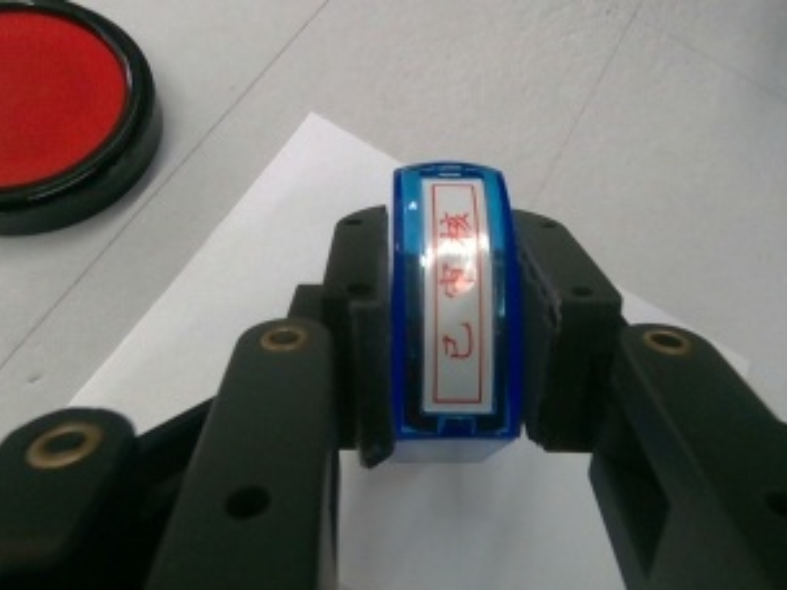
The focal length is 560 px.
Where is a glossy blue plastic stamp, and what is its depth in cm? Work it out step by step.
Location: (454, 262)
Edge pixels: (455, 164), (455, 459)
Size in the image = 459 - 164 = 295 px
True size ≈ 5.5 cm
Depth = focal length * true size / size in the image = 560 * 5.5 / 295 = 10.4 cm
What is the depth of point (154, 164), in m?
0.155
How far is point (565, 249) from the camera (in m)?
0.098
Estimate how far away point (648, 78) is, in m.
0.196
